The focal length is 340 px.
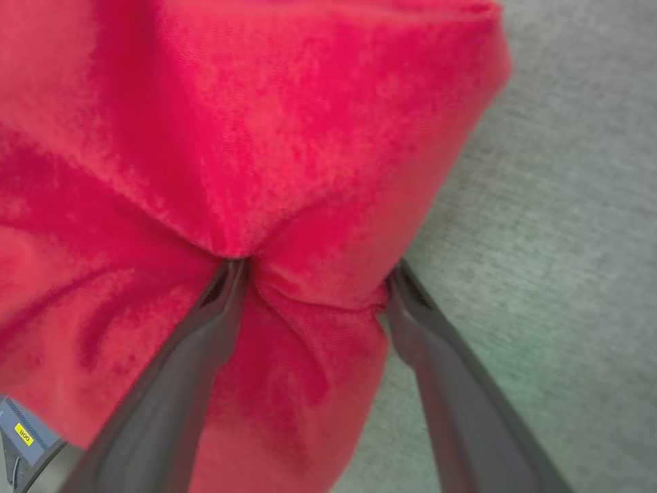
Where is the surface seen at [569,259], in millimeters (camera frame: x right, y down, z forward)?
(60, 3, 86)

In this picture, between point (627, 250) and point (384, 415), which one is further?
point (384, 415)

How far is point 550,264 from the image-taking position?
3.45 inches

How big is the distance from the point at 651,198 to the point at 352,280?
7.2 cm

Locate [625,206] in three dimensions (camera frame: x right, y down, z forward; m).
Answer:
(0.070, -0.009, 0.080)

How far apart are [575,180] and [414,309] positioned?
0.049 metres

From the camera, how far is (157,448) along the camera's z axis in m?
0.056

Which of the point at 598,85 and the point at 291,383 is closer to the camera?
the point at 598,85

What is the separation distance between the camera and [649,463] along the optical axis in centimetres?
9.1

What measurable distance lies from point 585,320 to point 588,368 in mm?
13

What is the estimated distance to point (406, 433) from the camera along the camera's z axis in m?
0.103

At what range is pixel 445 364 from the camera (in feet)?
0.233

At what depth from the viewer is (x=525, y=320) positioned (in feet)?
0.300

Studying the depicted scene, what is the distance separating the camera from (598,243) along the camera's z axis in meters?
0.084

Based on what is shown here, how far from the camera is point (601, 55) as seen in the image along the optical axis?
0.074 m

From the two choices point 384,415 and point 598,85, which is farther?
point 384,415

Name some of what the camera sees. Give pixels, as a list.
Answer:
- yellow label (24, 433)

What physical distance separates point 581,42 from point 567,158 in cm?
2.5
